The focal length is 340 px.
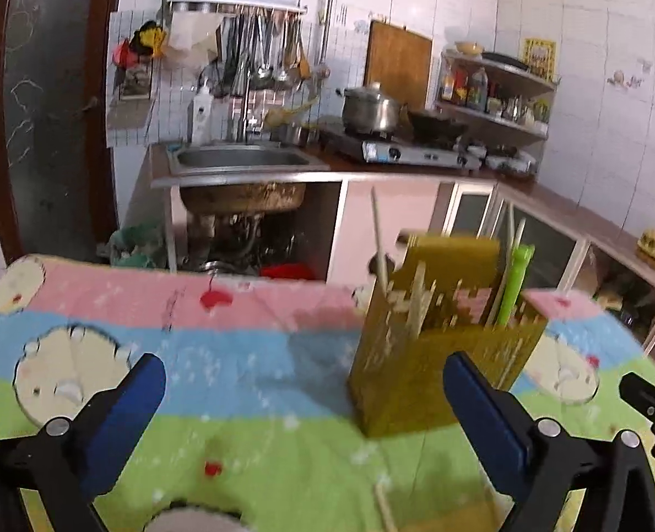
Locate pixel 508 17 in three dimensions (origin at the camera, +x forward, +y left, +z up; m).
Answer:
(1.639, -1.297, 1.696)

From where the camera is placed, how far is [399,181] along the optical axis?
1.307 meters

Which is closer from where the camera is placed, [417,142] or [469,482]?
[469,482]

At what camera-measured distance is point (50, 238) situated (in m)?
1.204

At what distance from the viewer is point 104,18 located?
0.866 metres

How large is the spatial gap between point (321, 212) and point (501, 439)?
1.215m

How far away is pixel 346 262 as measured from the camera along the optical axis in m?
1.368

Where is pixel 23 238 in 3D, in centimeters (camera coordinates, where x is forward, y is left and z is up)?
(112.2, 142.3, 12.7)

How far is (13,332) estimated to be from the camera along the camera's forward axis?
26.4 centimetres

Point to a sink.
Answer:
[242, 159]

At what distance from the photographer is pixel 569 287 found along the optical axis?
1258mm

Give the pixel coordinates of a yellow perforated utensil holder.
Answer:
[440,346]

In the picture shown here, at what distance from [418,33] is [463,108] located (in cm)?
51.0

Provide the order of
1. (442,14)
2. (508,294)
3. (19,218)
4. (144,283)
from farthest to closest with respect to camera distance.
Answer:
(442,14) > (19,218) > (144,283) > (508,294)

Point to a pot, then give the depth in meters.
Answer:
(368,109), 1.248 meters

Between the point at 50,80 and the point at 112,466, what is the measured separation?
157.4 cm

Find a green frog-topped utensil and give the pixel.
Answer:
(514, 286)

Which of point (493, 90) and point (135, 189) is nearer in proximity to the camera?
point (135, 189)

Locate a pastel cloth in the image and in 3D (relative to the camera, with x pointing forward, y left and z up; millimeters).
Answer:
(192, 352), at (328, 139, -91)

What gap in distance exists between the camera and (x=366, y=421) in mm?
281

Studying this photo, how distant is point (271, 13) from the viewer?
3.789ft

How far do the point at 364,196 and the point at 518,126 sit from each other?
1168 millimetres
